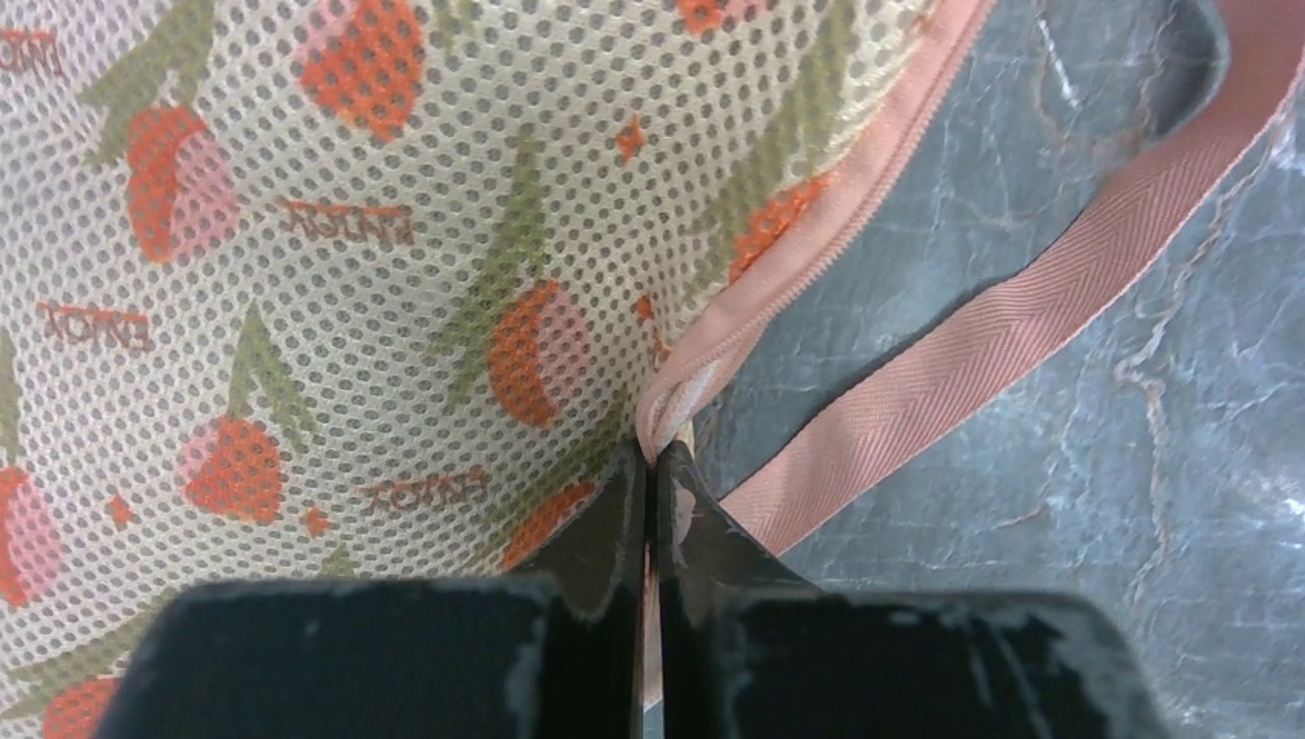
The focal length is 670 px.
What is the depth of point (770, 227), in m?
0.110
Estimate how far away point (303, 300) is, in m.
0.115
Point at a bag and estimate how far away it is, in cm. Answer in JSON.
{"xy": [414, 242], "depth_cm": 11.2}
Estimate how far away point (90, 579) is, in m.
0.133
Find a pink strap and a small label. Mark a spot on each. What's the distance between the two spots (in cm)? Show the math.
Pink strap: at (913, 401), depth ~ 15.1 cm
Small label: at (377, 224), depth ~ 11.1 cm
Difference across the image ~ 10.9 cm
Depth difference = 15.1 - 11.1 = 4.0 cm
Distance = sqrt(difference across the image**2 + depth difference**2) = sqrt(10.9**2 + 4.0**2) = 11.6 cm
